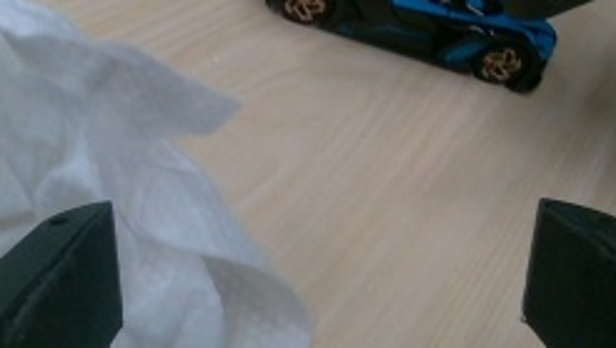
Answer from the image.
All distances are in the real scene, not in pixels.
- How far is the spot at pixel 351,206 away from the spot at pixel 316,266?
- roughly 2.8 cm
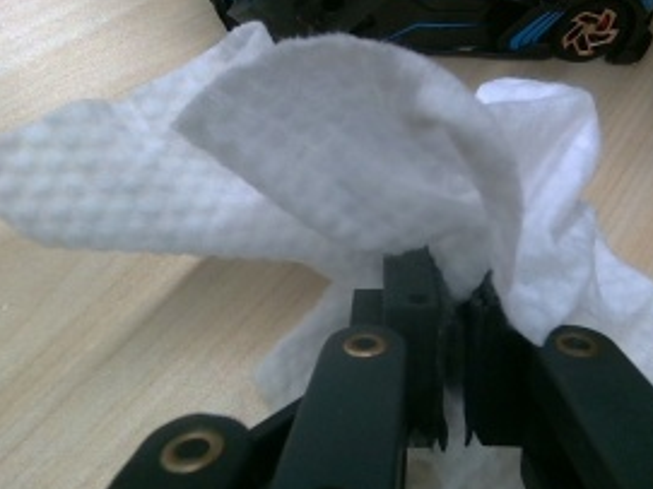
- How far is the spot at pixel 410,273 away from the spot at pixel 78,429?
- roughly 6.7 cm
